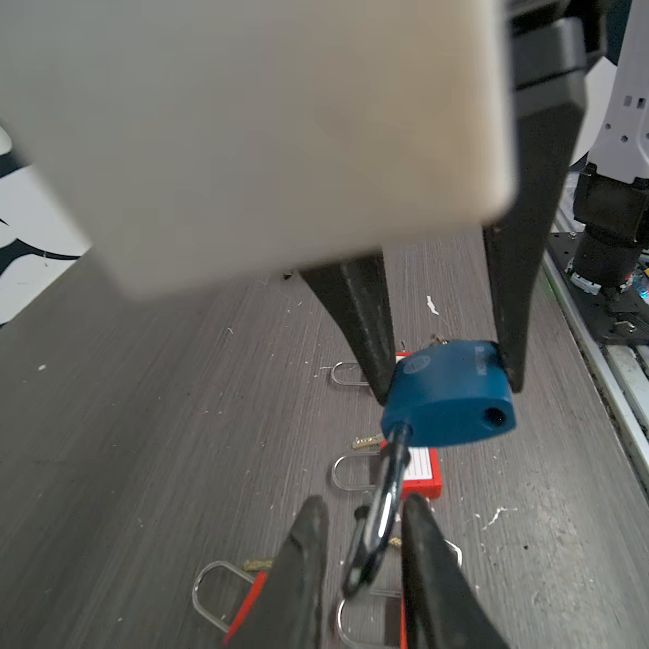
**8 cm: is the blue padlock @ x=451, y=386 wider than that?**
nope

